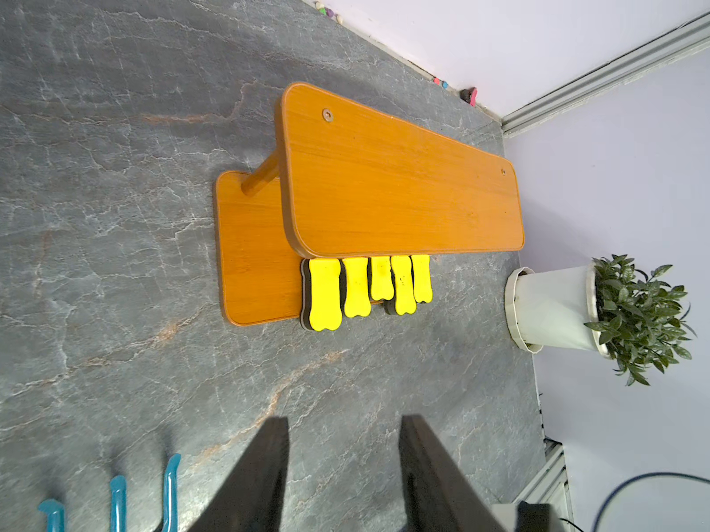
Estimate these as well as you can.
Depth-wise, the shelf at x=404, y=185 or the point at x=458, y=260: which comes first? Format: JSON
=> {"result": "shelf at x=404, y=185"}
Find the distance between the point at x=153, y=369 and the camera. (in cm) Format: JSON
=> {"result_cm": 22.3}
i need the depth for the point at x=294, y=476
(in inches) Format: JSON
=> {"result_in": 11.3}
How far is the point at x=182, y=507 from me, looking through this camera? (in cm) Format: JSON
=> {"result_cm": 22.5}
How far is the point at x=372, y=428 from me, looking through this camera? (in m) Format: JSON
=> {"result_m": 0.353}
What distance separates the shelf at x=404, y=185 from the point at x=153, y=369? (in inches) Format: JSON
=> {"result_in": 9.1}
